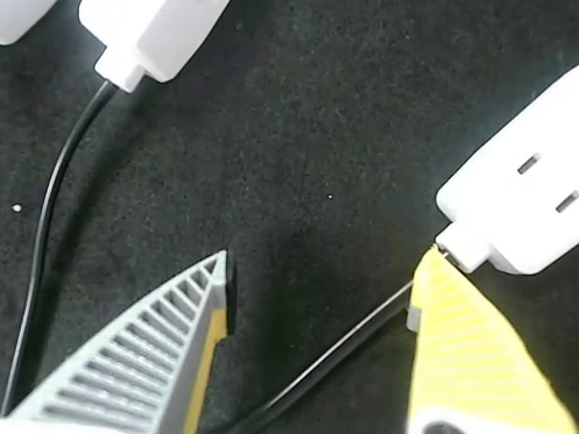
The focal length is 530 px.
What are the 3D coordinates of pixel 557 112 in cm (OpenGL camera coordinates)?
(6.3, 2.5, -12.7)

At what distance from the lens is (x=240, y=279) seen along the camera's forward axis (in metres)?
0.14

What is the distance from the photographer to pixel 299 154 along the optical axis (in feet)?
0.48

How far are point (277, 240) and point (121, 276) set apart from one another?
44 mm

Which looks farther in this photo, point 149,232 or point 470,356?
point 149,232

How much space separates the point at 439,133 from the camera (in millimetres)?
146

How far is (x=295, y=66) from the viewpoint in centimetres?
14.7

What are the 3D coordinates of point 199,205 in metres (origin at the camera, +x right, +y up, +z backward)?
(-0.025, 0.003, -0.145)

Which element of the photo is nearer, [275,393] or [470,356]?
[470,356]

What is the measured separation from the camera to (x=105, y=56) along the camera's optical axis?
0.13 meters

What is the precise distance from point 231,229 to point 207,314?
39mm

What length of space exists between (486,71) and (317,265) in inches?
2.77

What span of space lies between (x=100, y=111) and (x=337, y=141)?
0.07 m

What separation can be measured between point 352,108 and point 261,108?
25 millimetres

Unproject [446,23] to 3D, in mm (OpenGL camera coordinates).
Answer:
(43, 54, -147)

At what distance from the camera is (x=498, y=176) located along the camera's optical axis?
128 mm

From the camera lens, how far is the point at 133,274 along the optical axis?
144 millimetres

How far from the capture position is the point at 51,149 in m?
0.15

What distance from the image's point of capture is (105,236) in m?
0.14
